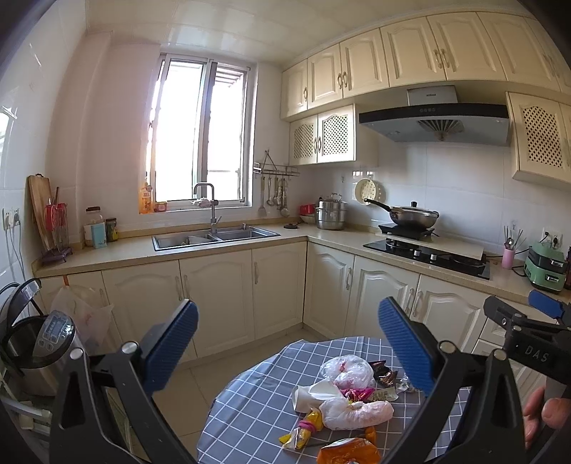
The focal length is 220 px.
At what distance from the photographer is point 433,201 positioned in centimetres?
127.6

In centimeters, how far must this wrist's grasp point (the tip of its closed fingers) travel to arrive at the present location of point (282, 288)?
137.1

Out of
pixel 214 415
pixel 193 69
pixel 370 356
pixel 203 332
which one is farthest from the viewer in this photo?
pixel 193 69

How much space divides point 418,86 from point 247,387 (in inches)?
60.13

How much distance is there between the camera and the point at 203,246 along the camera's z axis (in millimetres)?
1146

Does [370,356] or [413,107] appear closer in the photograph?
[370,356]

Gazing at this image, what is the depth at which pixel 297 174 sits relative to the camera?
2061mm

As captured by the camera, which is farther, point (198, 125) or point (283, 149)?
point (283, 149)

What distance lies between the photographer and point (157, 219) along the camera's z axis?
1414mm

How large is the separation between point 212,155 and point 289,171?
2.422 feet

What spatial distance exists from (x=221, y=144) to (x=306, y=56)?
110.6cm

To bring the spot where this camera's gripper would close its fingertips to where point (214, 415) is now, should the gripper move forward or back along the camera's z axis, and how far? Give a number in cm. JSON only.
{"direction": "forward", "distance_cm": 16.2}

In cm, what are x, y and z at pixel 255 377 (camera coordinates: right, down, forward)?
(-6.9, 30.4, 40.9)

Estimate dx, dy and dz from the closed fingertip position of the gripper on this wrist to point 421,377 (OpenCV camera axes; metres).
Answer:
(0.053, 0.019, -0.069)

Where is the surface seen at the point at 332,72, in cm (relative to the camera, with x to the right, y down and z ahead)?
(34.5, -124.9, 128.9)

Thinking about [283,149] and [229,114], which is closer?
[229,114]

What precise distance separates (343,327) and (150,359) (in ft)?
4.799

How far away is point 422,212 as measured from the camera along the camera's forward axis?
3.585 feet

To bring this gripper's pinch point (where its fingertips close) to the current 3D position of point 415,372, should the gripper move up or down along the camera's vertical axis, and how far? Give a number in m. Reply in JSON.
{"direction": "down", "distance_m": 0.020}

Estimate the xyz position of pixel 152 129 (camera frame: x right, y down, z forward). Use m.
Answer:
(-1.034, -0.841, 1.304)

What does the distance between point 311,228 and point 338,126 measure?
33.63 inches

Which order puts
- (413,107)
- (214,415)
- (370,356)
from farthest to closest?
(413,107), (370,356), (214,415)

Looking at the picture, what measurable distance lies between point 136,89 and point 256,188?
1370 mm

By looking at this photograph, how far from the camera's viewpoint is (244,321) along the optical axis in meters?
1.329

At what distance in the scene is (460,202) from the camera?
43.80 inches

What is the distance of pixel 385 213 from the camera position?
1.612m

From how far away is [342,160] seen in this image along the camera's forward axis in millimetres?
1532
